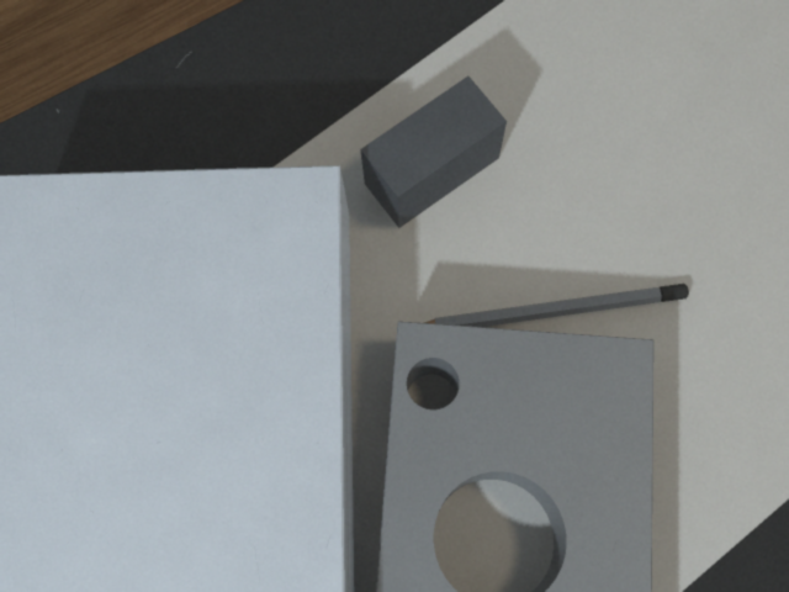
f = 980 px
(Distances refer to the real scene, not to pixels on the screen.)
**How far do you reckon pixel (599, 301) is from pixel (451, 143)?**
10.1 cm

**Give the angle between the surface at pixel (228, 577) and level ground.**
0 degrees

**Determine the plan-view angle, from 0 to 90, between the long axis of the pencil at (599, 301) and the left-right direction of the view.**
8 degrees

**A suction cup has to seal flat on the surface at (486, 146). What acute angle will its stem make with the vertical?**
90 degrees

